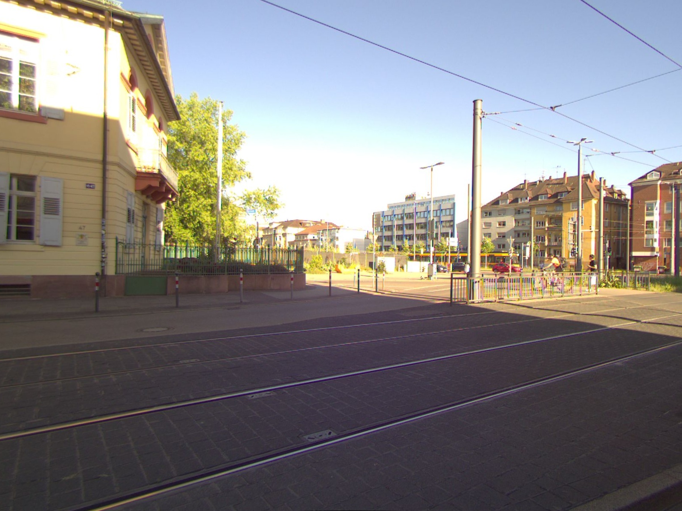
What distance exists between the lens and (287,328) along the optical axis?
8180mm

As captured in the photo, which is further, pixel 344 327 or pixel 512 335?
pixel 344 327

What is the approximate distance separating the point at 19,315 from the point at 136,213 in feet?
26.7

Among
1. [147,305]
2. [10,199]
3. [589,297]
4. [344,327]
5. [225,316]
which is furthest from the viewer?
[589,297]

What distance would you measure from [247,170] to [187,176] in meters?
11.9

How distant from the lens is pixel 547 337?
739 cm

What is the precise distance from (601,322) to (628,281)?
17392mm

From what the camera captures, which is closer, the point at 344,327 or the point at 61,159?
the point at 344,327

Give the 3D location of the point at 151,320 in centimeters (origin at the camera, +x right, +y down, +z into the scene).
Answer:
(-418, 138, 936)

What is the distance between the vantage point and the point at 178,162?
53849 millimetres

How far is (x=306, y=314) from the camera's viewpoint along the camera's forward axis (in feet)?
34.7

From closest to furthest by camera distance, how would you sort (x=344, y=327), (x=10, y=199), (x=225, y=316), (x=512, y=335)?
(x=512, y=335) < (x=344, y=327) < (x=225, y=316) < (x=10, y=199)

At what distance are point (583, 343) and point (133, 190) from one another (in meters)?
16.3

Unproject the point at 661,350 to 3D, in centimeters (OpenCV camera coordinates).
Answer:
(497, 142, 635)

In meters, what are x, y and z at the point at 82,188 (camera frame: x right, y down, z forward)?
(-8.26, -2.06, 13.72)

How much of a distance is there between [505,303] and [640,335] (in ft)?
16.6

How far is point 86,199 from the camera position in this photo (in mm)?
13793

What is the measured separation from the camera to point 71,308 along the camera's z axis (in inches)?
431

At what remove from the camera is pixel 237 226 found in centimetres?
6087

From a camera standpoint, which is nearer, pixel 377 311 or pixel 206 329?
pixel 206 329

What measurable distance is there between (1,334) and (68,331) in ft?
3.24

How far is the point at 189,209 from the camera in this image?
53.0 m

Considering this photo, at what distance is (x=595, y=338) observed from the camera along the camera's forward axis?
7279 mm
